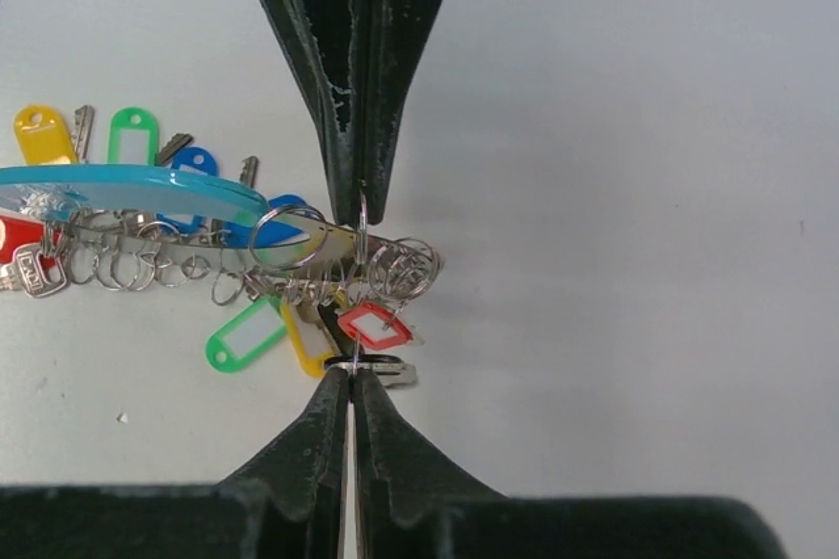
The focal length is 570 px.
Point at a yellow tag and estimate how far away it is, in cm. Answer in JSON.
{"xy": [40, 127], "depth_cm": 27.2}
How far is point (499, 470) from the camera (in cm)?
32.0
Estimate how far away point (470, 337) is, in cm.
32.5
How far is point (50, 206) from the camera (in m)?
0.18
